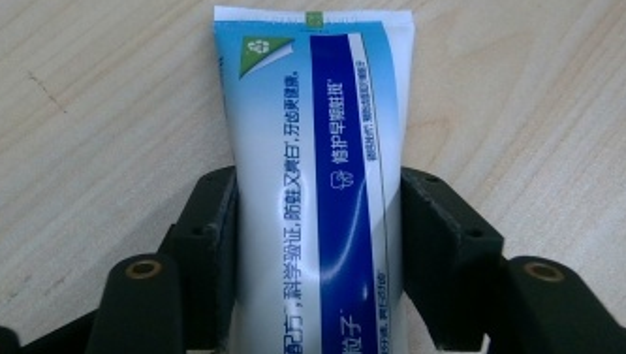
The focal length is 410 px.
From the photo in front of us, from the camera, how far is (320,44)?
94mm

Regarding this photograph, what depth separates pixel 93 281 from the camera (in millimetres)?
104

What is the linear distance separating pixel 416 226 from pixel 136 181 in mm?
76

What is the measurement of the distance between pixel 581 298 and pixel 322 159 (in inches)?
1.93

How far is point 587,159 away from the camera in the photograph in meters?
0.124

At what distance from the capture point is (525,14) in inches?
5.31

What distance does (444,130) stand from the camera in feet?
0.402

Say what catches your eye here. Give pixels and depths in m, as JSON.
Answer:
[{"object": "flat blue-and-white toothpaste tube", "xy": [316, 164], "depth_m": 0.085}]

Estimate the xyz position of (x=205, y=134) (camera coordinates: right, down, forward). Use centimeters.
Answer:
(-3.1, -1.2, 11.6)

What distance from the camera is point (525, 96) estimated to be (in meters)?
0.127

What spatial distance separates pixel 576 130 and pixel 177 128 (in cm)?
11.7

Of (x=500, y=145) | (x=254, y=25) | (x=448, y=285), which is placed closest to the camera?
(x=448, y=285)

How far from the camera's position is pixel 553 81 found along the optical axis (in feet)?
0.424

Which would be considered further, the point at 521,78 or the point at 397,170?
the point at 521,78

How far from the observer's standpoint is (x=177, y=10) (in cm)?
12.6

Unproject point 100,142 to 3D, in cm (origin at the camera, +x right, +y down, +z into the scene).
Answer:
(-6.1, -1.0, 11.3)

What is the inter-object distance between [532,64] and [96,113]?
0.437 ft

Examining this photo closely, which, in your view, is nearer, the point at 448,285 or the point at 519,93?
the point at 448,285
